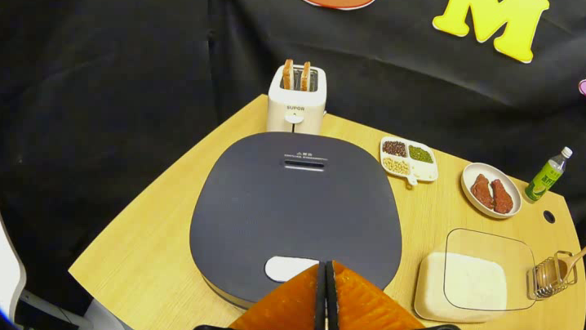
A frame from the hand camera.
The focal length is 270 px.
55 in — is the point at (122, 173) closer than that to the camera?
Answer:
Yes.
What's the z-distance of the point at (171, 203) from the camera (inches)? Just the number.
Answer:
17.3
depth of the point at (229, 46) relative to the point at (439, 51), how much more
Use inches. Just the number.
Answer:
8.0
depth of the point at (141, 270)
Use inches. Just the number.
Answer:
13.0
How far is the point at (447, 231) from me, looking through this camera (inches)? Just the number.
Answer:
16.7
